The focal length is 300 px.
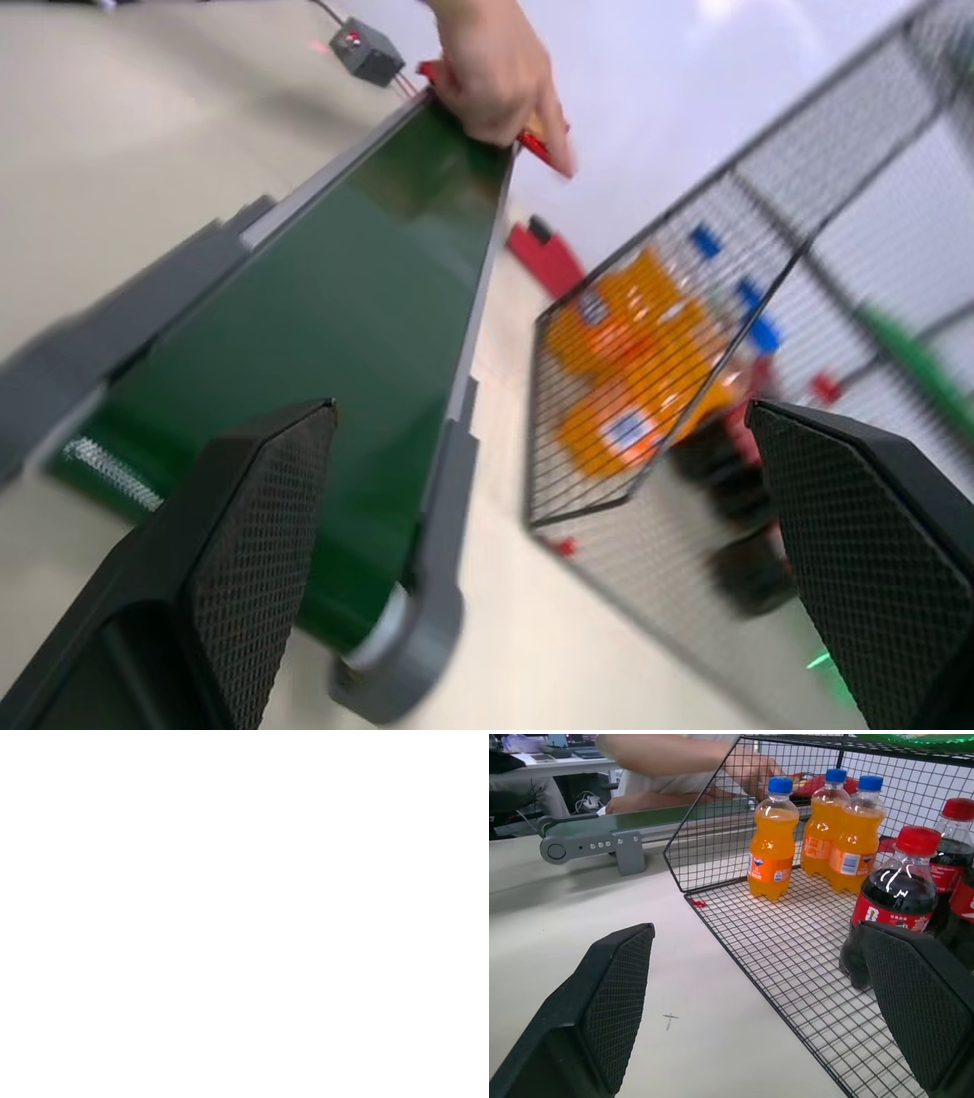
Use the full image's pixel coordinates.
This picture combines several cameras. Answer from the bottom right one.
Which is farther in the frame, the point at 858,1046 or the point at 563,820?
the point at 563,820

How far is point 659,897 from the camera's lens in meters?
0.436

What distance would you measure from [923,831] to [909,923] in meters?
0.083

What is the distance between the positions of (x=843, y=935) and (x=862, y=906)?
8.8 centimetres

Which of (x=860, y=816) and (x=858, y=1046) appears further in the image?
(x=860, y=816)

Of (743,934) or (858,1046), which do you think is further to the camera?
(743,934)

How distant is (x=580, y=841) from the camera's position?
42.8 cm

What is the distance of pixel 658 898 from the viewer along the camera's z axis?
17.02 inches

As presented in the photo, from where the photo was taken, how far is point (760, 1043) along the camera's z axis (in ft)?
0.804

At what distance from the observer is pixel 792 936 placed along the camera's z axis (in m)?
0.372

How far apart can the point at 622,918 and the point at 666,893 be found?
81 mm

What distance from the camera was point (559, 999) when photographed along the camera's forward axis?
61 millimetres

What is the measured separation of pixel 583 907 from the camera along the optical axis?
409 mm

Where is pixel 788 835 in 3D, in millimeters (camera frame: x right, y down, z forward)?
(80, -108, 398)

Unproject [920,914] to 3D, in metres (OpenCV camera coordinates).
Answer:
(0.179, -0.002, 0.276)

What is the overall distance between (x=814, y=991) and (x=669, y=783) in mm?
759

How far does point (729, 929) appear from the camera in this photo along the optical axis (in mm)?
377
